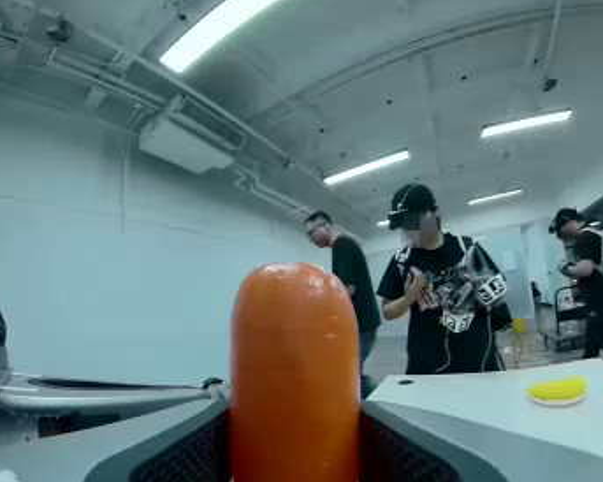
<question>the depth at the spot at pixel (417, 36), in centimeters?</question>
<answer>191.9</answer>
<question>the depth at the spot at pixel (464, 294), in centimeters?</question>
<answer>78.9</answer>
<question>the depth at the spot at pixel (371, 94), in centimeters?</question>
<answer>265.9</answer>
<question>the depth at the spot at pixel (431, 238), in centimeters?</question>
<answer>102.1</answer>
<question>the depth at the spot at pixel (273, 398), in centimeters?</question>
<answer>8.2</answer>
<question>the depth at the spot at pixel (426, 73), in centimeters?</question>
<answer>237.2</answer>
